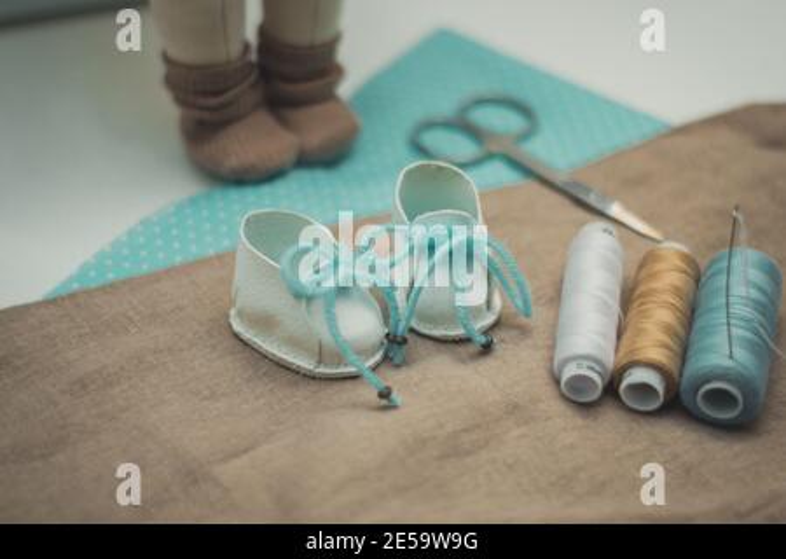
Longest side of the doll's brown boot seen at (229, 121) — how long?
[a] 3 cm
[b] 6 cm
b
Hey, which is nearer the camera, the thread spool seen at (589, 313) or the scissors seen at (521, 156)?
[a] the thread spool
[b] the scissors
a
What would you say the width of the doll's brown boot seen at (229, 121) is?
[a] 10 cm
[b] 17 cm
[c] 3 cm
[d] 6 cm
c
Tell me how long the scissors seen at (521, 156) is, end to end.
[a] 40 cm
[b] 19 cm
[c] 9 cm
c
